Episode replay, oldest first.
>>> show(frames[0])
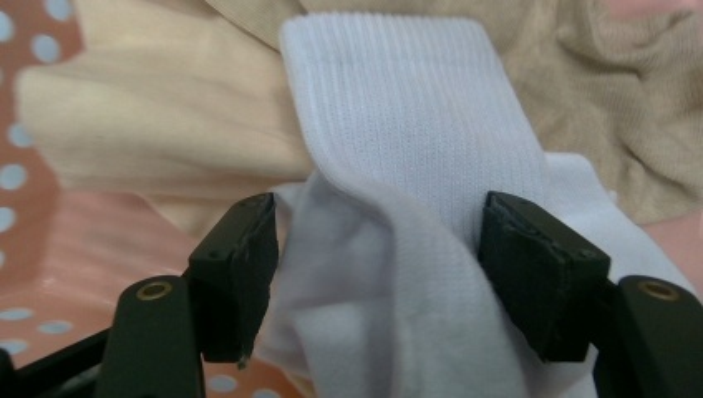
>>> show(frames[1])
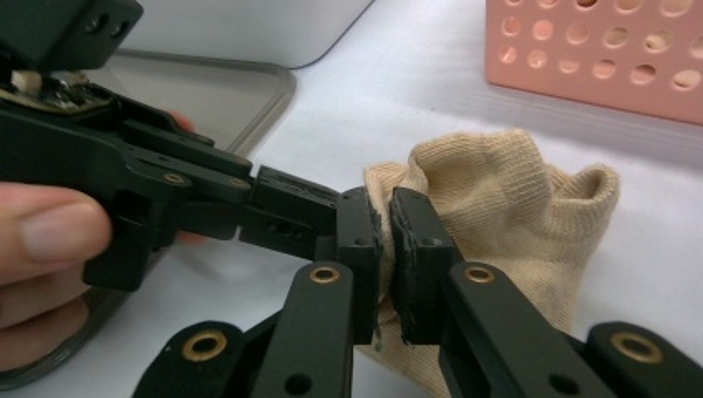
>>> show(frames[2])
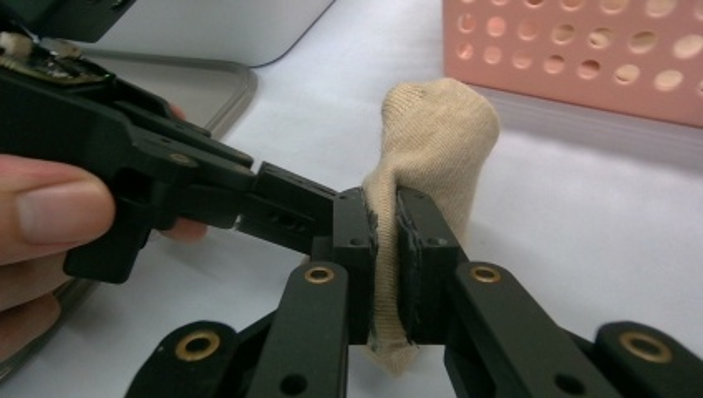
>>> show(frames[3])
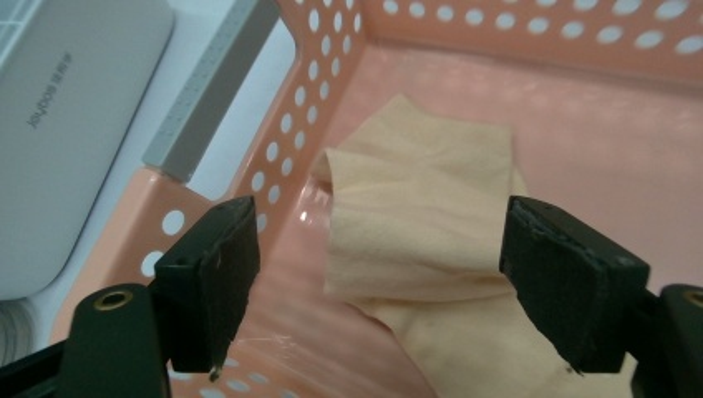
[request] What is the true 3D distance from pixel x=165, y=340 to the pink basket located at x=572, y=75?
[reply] approx. 20.4 cm
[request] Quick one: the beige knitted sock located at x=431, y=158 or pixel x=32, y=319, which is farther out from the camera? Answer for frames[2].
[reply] pixel x=32, y=319
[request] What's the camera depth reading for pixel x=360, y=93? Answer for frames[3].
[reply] approx. 20.4 cm
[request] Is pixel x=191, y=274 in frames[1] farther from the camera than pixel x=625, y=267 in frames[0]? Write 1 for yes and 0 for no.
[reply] 1
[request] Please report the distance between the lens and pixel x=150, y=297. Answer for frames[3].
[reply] approx. 6.5 cm
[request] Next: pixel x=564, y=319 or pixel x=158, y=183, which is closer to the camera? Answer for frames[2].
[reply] pixel x=158, y=183
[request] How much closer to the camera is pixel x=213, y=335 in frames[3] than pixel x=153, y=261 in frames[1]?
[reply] 11.3 cm
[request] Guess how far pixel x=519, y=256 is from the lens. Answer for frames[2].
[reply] approx. 14.0 cm
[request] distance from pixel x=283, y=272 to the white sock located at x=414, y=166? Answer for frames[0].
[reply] approx. 4.6 cm
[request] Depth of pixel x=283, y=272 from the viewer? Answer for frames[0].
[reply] approx. 9.7 cm
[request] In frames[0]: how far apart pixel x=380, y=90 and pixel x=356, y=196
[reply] approx. 3.0 cm
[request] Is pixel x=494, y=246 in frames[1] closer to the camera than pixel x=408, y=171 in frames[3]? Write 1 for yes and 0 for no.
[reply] 1
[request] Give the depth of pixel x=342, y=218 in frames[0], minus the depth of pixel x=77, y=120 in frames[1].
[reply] -2.0 cm
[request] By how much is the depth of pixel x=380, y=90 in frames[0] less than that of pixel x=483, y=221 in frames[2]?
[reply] 5.6 cm
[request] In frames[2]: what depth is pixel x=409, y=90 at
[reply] approx. 9.8 cm
